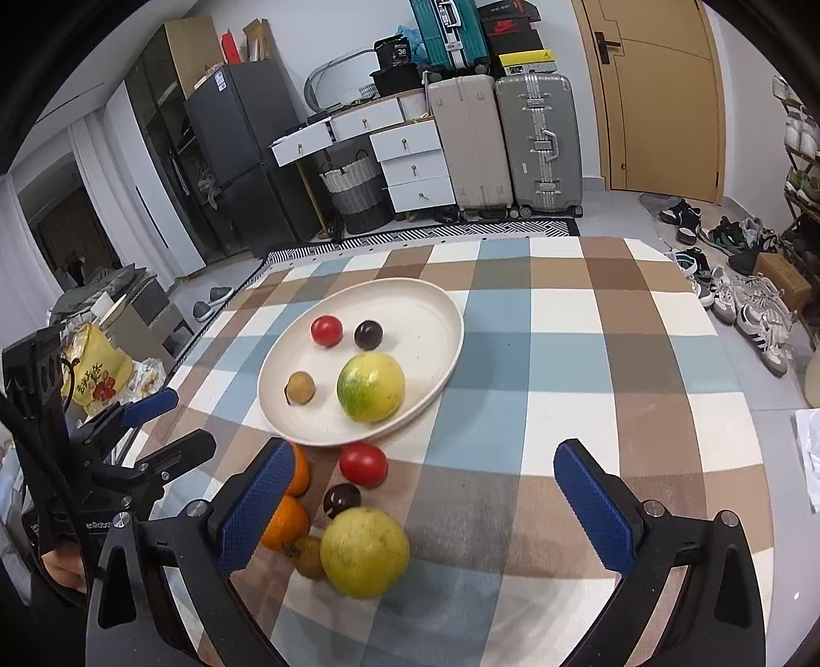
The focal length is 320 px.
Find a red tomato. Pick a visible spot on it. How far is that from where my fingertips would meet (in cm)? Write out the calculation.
Where the fingertips would meet: at (427, 441), depth ≈ 12.9 cm
Red tomato: at (363, 464), depth ≈ 18.5 cm
Forward = object depth - fingertip depth = 18.5 - 12.9 = 5.6 cm
Right of the fingertips ≈ -4.0 cm
Down from the fingertips ≈ 3.2 cm
Straight-line distance = √(forward² + right² + down²) = √(5.6² + (-4.0)² + 3.2²) = 7.6 cm
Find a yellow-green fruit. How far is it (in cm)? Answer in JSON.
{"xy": [365, 547], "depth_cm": 12.8}
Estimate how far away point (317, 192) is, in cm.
184.6
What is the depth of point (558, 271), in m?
0.317
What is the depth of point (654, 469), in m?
0.152
